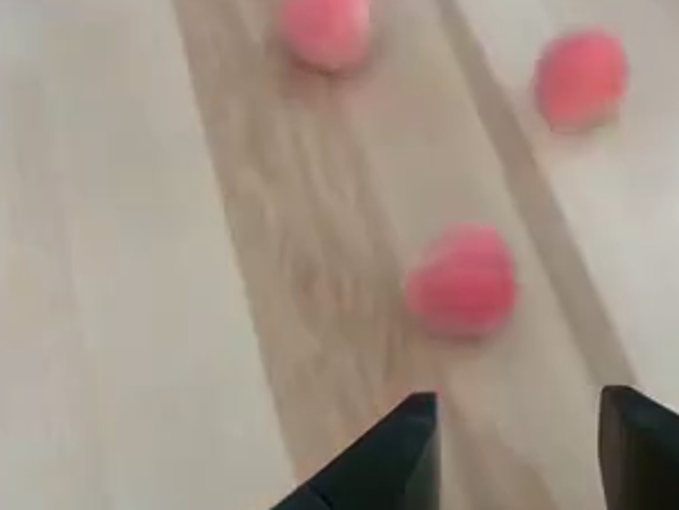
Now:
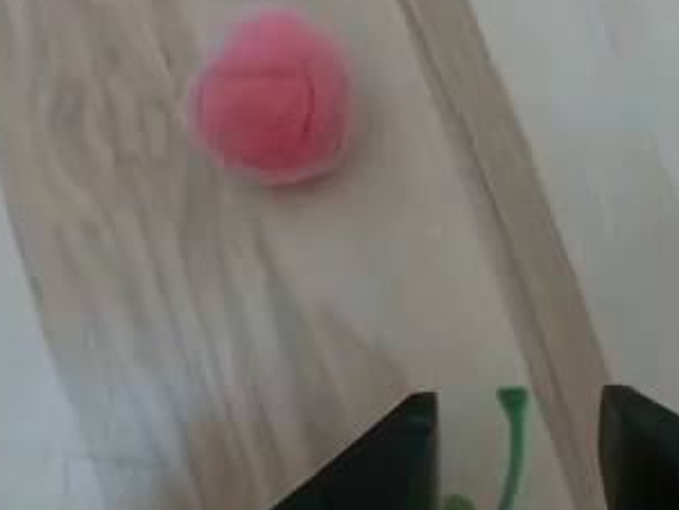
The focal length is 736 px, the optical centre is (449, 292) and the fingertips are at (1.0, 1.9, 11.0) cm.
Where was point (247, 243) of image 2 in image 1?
[432, 377]
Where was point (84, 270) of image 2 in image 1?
[314, 390]
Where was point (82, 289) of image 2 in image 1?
[312, 403]
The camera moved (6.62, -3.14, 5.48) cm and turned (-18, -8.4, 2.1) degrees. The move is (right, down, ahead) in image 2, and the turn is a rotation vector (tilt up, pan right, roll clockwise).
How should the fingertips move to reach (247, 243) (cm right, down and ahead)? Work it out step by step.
Same point in image 1: (432, 377)
Lens distortion: small
Without the rotation = (432, 377) rotated by (18, 8.4, -2.1) degrees = (541, 141)
Parallax in x = 541 - 247 = 294 px
Pixels from centre = 541 - 449 = 92 px
Depth = (focal length * move right - pixels from centre * move ahead) / parallax = (736 * 6.62 - 92 * 5.48) / 294 = (4872.32 - 504.16) / 294 = 4368.16 / 294 = 14.9 cm
Right of the camera = (x - centre x) * depth / focal length = (247 - 449) * 14.9 / 736 = -4.1 cm
Down from the camera = (y - centre y) * depth / focal length = (243 - 292) * 14.9 / 736 = -1.0 cm
Offset = (right, down, depth) - fingertips = (-4.1, -1.0, 14.9) - (1.0, 1.9, 11.0) = (-5.1, -2.9, 3.9) cm
Between the fingers? no
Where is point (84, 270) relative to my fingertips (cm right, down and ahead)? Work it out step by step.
Same point in image 1: (314, 390)
Lens distortion: small
Without the rotation = (314, 390) rotated by (18, 8.4, -2.1) degrees = (423, 160)
Parallax in x = 423 - 84 = 339 px
Pixels from centre = 423 - 449 = -26 px
Depth = (focal length * move right - pixels from centre * move ahead) / parallax = (736 * 6.62 - (-26) * 5.48) / 339 = (4872.32 - (-142.48)) / 339 = 5014.8 / 339 = 14.8 cm
Right of the camera = (x - centre x) * depth / focal length = (84 - 449) * 14.8 / 736 = -7.3 cm
Down from the camera = (y - centre y) * depth / focal length = (270 - 292) * 14.8 / 736 = -0.4 cm
Offset = (right, down, depth) - fingertips = (-7.3, -0.4, 14.8) - (1.0, 1.9, 11.0) = (-8.3, -2.3, 3.8) cm
Between the fingers? no
